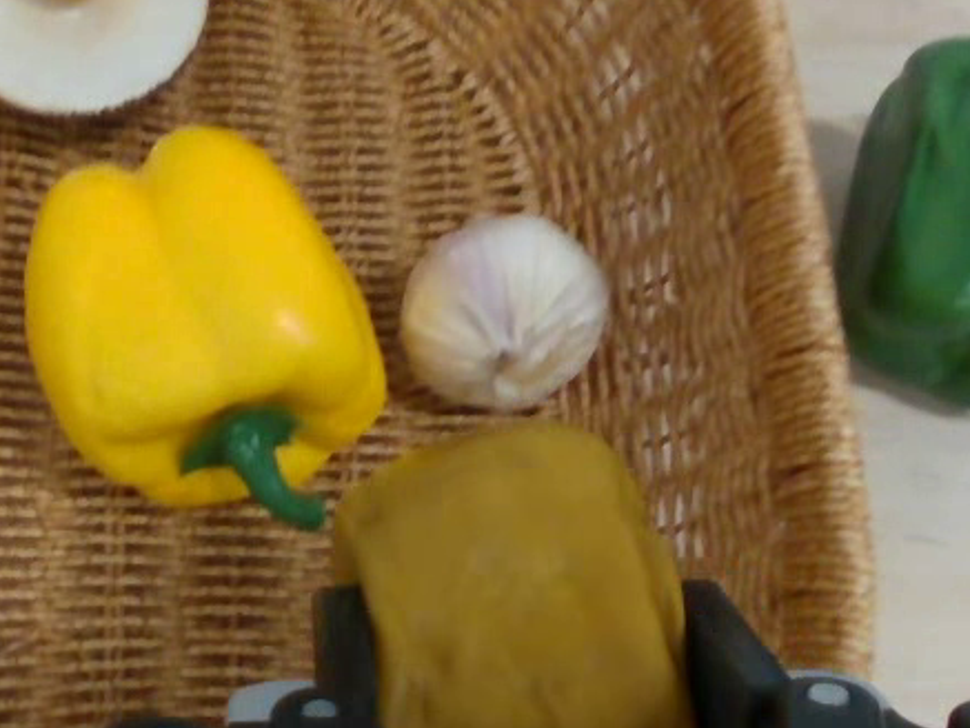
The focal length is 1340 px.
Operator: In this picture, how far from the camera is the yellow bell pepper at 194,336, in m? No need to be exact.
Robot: Estimated at 0.28 m.
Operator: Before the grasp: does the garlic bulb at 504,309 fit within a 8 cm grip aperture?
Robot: Yep.
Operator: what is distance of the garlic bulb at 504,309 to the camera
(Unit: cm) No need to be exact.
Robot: Roughly 31 cm from the viewpoint.
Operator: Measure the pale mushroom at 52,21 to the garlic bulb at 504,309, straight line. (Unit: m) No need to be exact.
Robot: 0.14 m
